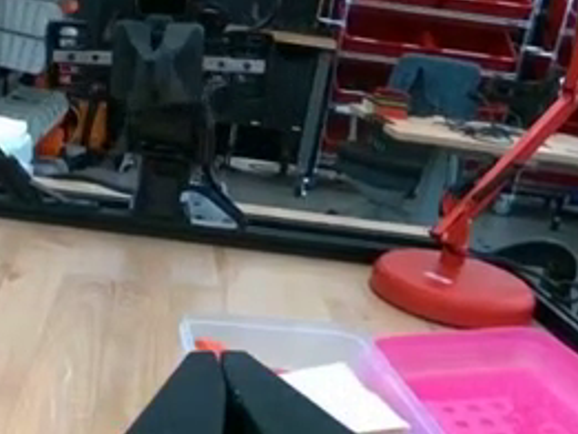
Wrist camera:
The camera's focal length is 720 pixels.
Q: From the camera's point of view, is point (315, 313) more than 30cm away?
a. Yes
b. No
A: a.
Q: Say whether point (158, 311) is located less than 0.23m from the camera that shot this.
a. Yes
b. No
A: b.
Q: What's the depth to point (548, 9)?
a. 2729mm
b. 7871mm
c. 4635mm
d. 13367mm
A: c.
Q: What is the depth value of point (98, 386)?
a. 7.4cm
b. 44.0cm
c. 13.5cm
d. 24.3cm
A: b.
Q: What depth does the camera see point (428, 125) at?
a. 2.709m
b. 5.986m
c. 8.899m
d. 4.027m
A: a.
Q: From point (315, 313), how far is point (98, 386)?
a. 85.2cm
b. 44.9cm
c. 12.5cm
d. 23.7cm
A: d.
